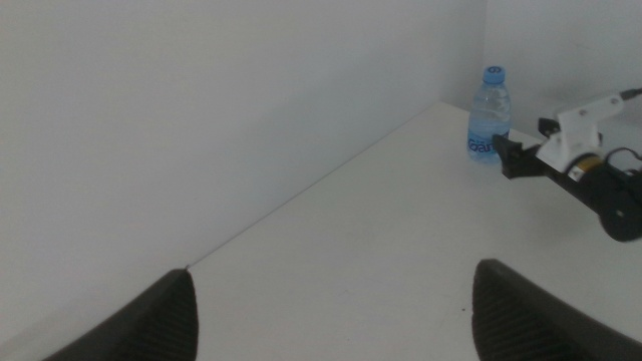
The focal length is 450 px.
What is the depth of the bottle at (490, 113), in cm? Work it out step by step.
Real size ~ 16.4 cm
Edge pixels: (481, 162), (500, 66)
Size in pixels = sqrt((500 - 481)**2 + (162 - 66)**2) = 98 px
Distance = focal length * real size / size in pixels = 450 * 16.4 / 98 = 75.3 cm
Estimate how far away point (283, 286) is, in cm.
64.9
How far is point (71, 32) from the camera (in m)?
0.454
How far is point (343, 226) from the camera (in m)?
0.713
